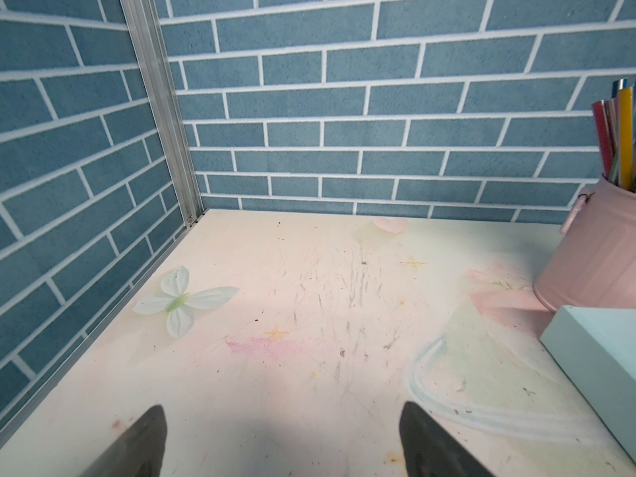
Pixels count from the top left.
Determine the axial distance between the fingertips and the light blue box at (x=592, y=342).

0.085 m.

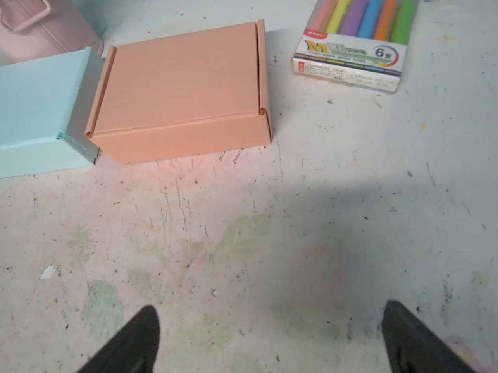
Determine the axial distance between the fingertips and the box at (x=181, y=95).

0.166 m.

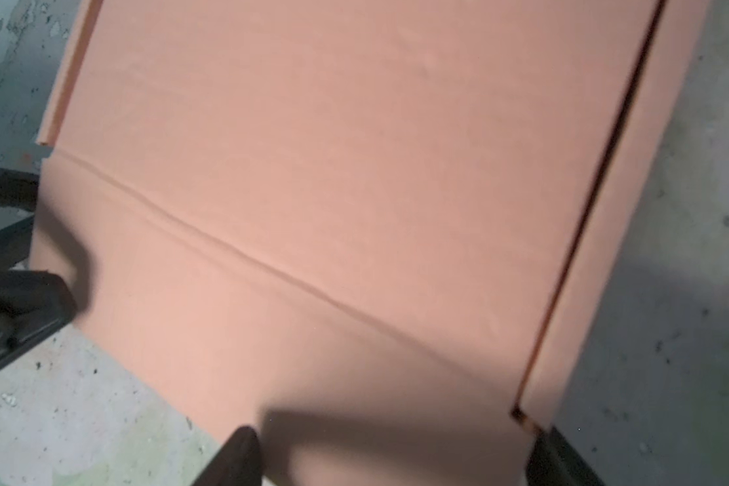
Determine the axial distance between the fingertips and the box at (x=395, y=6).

0.034 m.

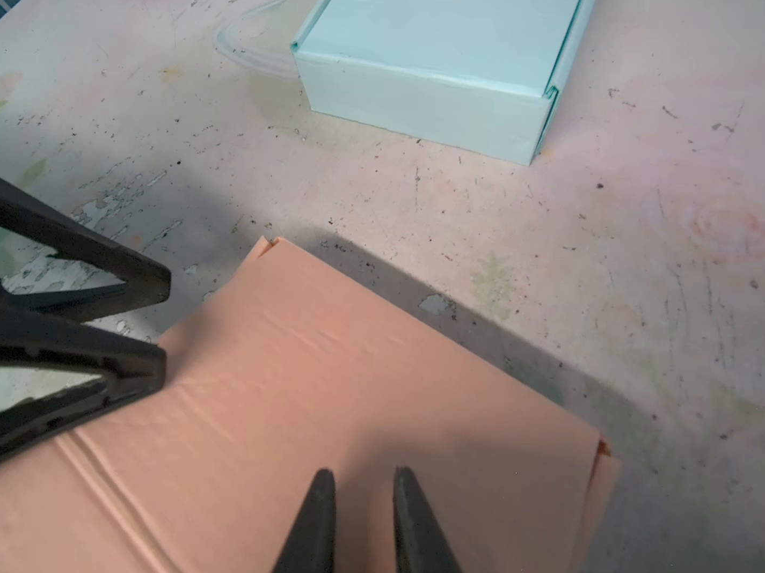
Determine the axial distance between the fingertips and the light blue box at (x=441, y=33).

0.173 m.

